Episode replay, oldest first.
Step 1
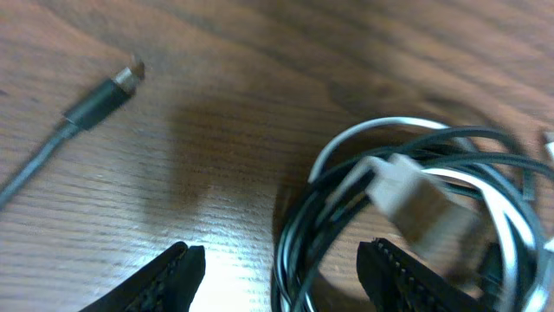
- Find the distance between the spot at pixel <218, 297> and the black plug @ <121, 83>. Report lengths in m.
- 0.098 meters
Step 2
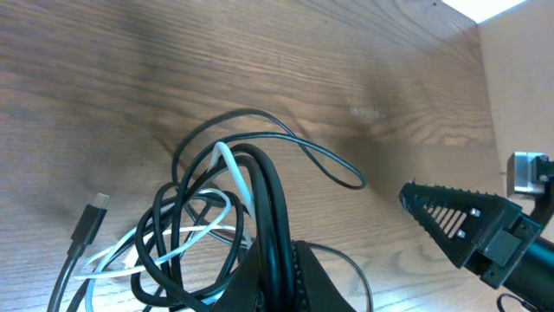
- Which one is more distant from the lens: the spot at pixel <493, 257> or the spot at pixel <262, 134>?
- the spot at pixel <262, 134>
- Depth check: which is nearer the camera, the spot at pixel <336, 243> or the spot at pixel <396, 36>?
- the spot at pixel <336, 243>
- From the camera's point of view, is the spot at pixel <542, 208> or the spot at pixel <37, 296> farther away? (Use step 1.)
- the spot at pixel <542, 208>
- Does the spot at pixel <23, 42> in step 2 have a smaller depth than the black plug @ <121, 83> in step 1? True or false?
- false
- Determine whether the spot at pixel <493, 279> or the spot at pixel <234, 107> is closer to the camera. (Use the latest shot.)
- the spot at pixel <493, 279>
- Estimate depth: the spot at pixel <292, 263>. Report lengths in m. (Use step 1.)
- 0.116 meters
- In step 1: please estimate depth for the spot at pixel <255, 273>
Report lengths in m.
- 0.126 meters
